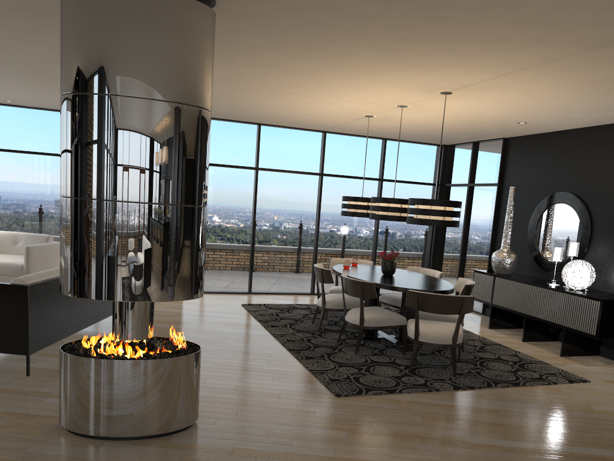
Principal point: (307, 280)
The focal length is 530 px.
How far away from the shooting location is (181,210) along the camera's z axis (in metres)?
3.22

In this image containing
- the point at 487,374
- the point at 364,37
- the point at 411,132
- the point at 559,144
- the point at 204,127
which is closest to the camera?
the point at 204,127

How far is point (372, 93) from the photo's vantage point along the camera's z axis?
5.59 metres

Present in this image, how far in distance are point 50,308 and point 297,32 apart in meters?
3.04

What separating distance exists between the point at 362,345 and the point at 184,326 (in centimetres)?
212

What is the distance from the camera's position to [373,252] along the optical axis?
367 inches

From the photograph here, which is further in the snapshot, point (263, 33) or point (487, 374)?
point (487, 374)

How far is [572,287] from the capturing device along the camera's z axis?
20.1 feet

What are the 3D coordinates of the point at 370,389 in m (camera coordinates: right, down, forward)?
(0.54, 0.93, 4.52)

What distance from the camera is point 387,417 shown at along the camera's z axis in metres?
4.00

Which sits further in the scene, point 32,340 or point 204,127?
point 32,340

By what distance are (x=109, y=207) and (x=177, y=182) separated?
42cm

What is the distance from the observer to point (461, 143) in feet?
29.3

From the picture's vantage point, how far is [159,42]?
118 inches

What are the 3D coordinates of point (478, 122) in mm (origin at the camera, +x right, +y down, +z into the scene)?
(2215, -2049, 6824)

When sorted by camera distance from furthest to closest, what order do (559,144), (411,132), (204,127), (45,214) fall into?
1. (45,214)
2. (411,132)
3. (559,144)
4. (204,127)

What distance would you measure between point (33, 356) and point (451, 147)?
738cm

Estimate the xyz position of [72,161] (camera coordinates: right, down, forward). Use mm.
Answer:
(-1369, -696, 3086)

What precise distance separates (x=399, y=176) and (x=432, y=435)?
6.29 meters

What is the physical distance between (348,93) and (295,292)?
406 centimetres

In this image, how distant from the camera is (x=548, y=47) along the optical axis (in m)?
3.68

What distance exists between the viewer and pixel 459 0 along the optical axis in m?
2.97

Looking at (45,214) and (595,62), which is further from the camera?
(45,214)
